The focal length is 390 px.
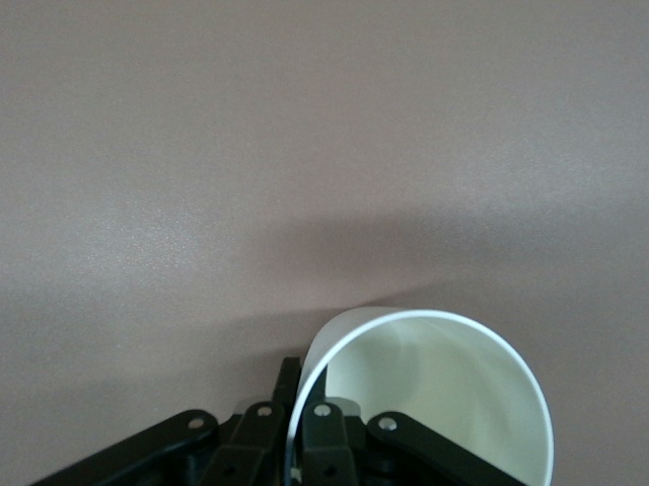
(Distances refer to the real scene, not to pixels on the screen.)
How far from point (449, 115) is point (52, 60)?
0.643ft

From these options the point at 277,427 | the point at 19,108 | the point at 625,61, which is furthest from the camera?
the point at 625,61

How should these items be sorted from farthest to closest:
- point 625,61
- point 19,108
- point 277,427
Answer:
point 625,61, point 19,108, point 277,427

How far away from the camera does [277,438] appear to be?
113 millimetres

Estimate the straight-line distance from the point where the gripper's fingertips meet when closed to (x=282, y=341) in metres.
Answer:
0.036

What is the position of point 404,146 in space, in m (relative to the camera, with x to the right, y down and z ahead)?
(0.039, -0.051, 0.198)

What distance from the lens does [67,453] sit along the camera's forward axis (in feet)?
0.618

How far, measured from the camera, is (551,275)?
20.4 centimetres

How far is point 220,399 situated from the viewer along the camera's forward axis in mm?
193

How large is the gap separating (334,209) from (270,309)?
59 millimetres

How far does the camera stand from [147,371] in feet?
0.625

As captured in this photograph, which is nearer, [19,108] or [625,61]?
[19,108]

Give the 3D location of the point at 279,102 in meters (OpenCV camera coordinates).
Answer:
(-0.024, -0.072, 0.194)

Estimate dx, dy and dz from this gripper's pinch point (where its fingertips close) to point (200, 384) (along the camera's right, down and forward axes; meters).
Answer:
(-0.052, 0.005, 0.028)

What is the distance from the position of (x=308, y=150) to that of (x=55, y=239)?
5.10 inches

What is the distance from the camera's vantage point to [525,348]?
8.01 inches

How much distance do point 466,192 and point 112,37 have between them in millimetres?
191

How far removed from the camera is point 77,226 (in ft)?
0.617

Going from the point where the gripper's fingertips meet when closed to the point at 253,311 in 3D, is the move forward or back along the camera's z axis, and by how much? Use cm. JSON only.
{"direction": "forward", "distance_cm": 3.0}

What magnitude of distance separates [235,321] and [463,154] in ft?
0.468

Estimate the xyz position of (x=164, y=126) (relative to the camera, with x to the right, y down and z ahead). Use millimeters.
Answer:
(-79, -59, 190)

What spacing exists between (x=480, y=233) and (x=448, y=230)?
1.7 cm

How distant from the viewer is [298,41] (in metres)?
0.195

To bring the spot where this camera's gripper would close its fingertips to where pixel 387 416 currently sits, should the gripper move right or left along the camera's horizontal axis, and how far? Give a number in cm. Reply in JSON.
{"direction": "right", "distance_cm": 2.8}

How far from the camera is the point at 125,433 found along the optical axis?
0.190 meters

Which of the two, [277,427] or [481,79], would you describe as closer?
[277,427]
